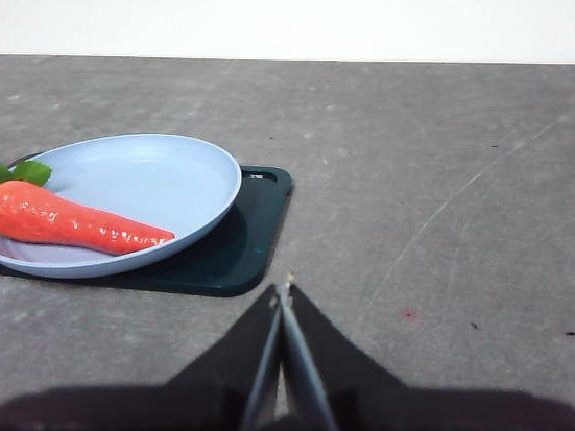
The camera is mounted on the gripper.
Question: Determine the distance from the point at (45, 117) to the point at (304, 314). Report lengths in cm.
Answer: 56 cm.

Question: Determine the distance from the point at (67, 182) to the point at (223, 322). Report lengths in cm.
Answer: 21 cm.

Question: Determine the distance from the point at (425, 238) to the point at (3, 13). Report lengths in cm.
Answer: 79 cm.

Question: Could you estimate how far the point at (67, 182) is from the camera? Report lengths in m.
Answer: 0.41 m.

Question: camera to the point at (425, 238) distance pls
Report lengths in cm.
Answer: 35 cm.

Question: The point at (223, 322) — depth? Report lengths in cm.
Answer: 29 cm.

